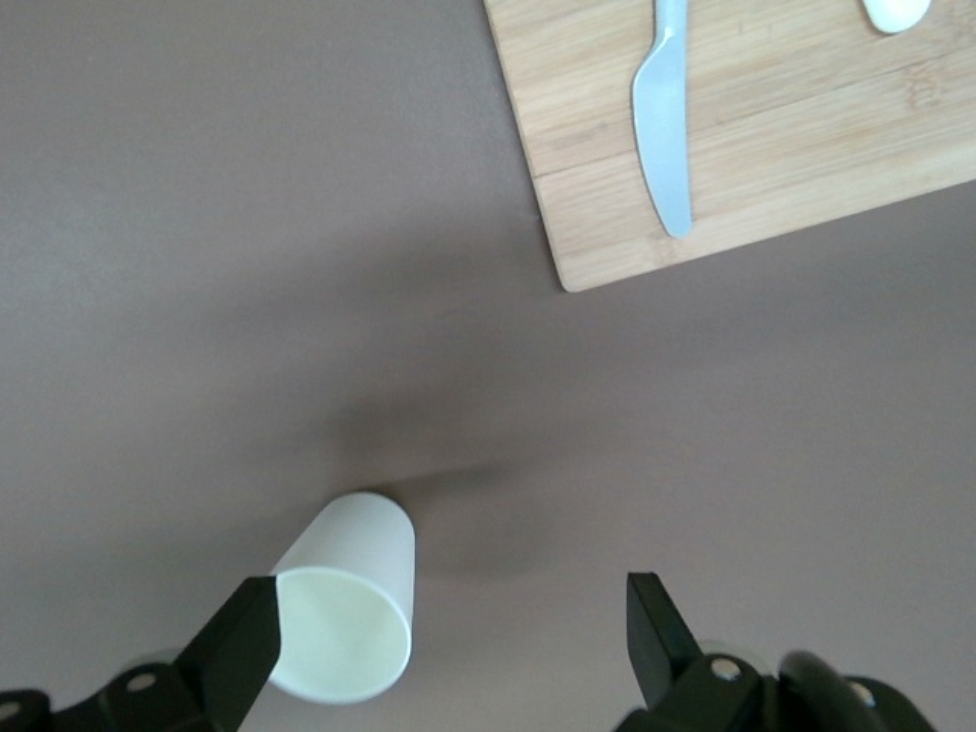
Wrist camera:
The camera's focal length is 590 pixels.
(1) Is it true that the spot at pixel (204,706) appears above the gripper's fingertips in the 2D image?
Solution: no
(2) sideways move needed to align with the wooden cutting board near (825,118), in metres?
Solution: 0.159 metres right
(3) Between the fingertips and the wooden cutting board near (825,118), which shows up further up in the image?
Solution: the wooden cutting board near (825,118)
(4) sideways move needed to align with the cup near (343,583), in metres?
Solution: 0.057 metres left
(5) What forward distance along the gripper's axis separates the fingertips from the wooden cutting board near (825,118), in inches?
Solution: 4.3 inches
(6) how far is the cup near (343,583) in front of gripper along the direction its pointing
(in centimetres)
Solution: 10.6 centimetres
